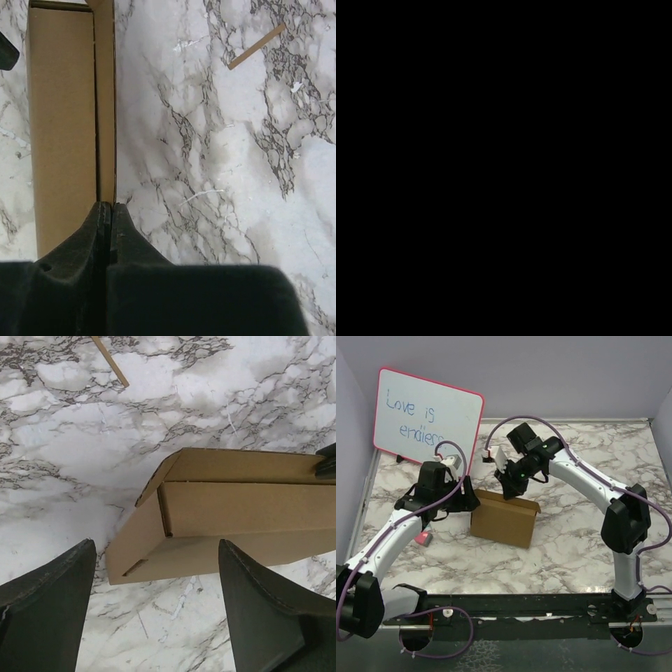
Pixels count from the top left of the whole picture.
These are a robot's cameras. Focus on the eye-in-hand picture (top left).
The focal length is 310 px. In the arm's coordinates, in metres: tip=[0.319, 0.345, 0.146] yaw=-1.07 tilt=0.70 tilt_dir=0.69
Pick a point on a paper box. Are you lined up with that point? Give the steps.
Paper box: at (61, 106)
Going straight down, the gripper lands at: (142, 163)
Gap right in the picture: about -0.026 m
Gap up in the picture: about 0.050 m
Picture right, in the arm's axes = (cos(yaw), sin(yaw)) = (cos(-1.07), sin(-1.07)) = (0.480, -0.877)
Picture up, in the arm's axes = (-sin(yaw), cos(yaw)) = (0.877, 0.480)
Move = gap right * picture right + gap up * picture up = -0.026 * (0.480, -0.877) + 0.050 * (0.877, 0.480) = (0.031, 0.047) m
Target = tip + move = (0.319, 0.345) + (0.031, 0.047) = (0.350, 0.392) m
Distance to move = sqrt(0.031^2 + 0.047^2) = 0.056 m
Lined up (within 0.02 m)? 0.056 >= 0.02, so no
